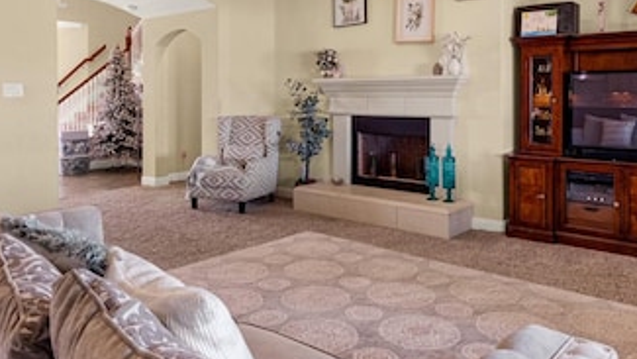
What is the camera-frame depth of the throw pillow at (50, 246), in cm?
139.9
